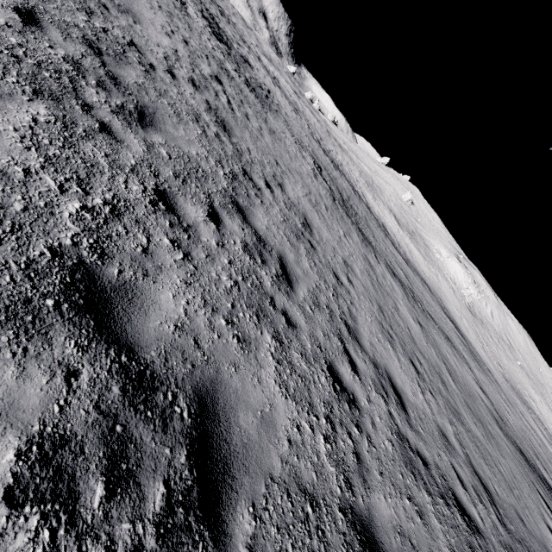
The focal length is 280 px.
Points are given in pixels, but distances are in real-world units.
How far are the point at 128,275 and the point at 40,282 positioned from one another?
30.4 inches

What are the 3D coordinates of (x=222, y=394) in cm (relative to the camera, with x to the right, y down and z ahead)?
(-56, 126, 294)

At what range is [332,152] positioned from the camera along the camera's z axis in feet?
134

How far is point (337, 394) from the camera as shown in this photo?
4.68 m

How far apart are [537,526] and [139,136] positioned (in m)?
16.2

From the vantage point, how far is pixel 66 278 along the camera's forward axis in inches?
95.1

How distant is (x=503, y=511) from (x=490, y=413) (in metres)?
9.42

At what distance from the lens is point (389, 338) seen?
9.02 m

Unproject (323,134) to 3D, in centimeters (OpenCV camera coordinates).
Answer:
(788, -2378, 4625)

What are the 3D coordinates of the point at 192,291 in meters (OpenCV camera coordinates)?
(-1.06, 0.19, 3.52)

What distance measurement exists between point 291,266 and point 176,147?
3.47m

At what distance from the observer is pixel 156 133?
5289mm

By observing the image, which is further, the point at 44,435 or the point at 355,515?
the point at 355,515

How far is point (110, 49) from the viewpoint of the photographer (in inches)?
233

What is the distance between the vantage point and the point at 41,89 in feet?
11.8

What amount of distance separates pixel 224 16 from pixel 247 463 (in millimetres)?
50630

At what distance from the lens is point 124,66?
5.93 m

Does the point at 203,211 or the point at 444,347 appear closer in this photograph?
the point at 203,211

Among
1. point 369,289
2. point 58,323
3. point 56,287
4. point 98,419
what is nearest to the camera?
point 98,419

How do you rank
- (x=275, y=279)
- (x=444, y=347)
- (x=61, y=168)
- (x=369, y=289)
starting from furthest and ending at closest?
(x=444, y=347) > (x=369, y=289) > (x=275, y=279) > (x=61, y=168)

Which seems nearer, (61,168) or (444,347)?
(61,168)

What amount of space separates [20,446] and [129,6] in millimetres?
12142

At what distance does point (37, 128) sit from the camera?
10.4 ft
